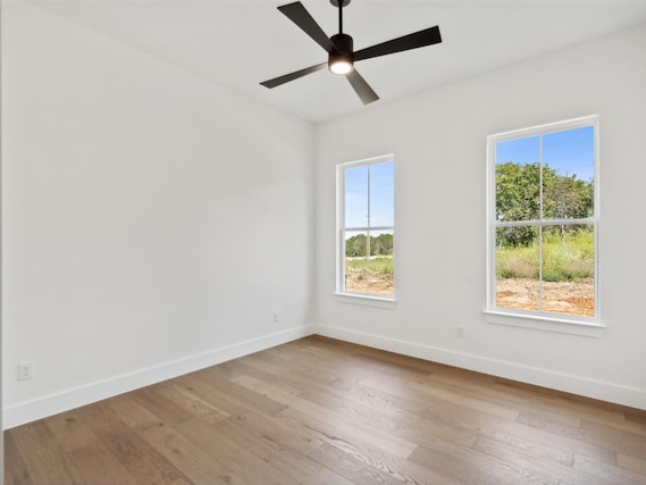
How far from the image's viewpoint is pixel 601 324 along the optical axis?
9.32 feet

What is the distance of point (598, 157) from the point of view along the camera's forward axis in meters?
2.87

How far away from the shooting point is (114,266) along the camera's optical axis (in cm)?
290

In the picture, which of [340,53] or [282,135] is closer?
[340,53]

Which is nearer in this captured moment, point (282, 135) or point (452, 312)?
point (452, 312)

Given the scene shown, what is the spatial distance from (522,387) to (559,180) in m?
1.81

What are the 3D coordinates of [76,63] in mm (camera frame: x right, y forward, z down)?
(-1868, 2699, -1360)

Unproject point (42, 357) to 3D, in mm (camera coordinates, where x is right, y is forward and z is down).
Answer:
(-1998, 2533, 818)

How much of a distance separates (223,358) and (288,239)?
1.59 metres

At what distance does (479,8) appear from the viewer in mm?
2552

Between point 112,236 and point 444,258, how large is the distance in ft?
10.0

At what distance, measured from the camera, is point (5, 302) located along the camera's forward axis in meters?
2.39

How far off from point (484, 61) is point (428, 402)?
2.97m

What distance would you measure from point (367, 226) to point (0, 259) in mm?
4140

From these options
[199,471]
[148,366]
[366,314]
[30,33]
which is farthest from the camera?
[366,314]

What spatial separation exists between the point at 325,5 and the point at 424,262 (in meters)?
2.51

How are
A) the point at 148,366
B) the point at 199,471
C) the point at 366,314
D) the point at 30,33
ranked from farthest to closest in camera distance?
the point at 366,314
the point at 148,366
the point at 30,33
the point at 199,471

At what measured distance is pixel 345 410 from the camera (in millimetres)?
2657

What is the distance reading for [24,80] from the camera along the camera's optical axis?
2.46 m

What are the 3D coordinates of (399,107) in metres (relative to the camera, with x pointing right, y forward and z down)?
(0.84, 3.98, -1.50)

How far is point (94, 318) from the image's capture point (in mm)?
2798

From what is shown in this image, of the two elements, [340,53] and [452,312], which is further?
[452,312]

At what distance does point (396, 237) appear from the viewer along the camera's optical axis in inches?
158
